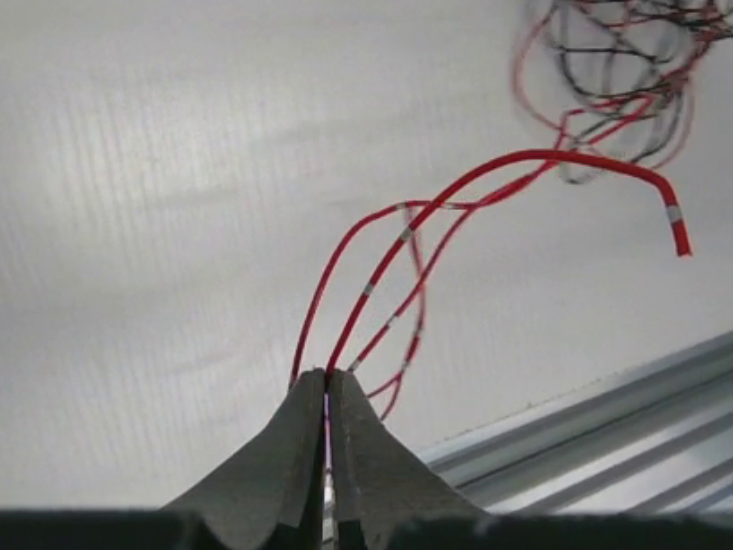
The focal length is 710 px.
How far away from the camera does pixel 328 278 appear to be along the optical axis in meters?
0.279

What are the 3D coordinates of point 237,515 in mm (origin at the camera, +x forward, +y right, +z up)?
(71, -14, -25)

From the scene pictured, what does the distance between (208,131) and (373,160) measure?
2.66 inches

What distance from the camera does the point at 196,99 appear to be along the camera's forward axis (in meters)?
0.245

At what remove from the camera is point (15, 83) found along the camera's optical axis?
0.710 feet

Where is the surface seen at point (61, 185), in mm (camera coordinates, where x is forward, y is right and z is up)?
(227, -103, 30)

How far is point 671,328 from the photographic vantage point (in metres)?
0.382

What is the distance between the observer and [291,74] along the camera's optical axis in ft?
0.852

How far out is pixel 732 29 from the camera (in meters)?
0.369

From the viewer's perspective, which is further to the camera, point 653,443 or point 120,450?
point 653,443

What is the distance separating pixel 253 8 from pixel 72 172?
87mm

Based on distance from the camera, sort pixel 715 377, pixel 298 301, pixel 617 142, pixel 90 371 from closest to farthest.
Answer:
pixel 90 371
pixel 298 301
pixel 617 142
pixel 715 377

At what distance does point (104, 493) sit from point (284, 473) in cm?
19.5

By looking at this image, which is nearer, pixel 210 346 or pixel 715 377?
pixel 210 346

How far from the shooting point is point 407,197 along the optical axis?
291mm

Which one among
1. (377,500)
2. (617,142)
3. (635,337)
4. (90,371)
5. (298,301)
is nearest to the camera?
(377,500)

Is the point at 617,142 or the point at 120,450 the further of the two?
the point at 617,142

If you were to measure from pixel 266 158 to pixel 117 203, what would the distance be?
57 mm

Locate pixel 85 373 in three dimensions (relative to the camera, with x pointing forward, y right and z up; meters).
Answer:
(0.240, -0.101, -0.035)

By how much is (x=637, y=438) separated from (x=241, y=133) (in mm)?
270

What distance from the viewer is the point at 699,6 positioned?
1.162 ft

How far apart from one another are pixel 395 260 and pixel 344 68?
0.079 m

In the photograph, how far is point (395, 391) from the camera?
30.3 centimetres
